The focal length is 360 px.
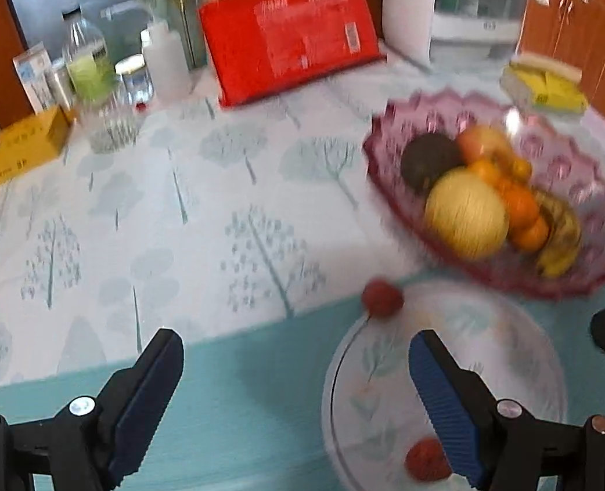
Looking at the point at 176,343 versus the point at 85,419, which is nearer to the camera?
the point at 85,419

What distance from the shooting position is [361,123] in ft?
1.437

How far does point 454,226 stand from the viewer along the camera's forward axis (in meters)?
0.246

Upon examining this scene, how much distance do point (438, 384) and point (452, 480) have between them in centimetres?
17.2

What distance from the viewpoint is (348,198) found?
35.5 cm

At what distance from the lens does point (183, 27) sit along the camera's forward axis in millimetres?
531

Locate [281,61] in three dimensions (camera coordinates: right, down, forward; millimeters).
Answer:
(-28, -253, 445)

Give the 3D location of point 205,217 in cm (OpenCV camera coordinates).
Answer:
(-9.6, -2.8, 34.5)

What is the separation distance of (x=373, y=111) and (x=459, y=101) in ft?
0.418

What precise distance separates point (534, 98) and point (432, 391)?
539mm

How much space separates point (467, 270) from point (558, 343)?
13.7cm

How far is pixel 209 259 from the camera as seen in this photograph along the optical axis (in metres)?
0.314

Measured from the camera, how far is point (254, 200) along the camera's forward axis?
14.06 inches

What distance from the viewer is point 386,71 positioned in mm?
536

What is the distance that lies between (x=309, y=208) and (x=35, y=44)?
0.587 meters

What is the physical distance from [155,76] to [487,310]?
53.1cm

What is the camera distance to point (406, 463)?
7.61 inches

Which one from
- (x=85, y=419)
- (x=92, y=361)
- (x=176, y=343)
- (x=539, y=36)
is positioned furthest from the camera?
(x=539, y=36)

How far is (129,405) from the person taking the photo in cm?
7.3

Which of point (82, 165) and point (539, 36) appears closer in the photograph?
point (82, 165)

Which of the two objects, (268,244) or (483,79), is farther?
(483,79)

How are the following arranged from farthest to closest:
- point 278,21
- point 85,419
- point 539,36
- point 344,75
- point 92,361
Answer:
point 539,36, point 344,75, point 278,21, point 92,361, point 85,419

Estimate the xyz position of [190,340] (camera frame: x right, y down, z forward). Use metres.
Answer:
(-0.088, 0.075, 0.266)
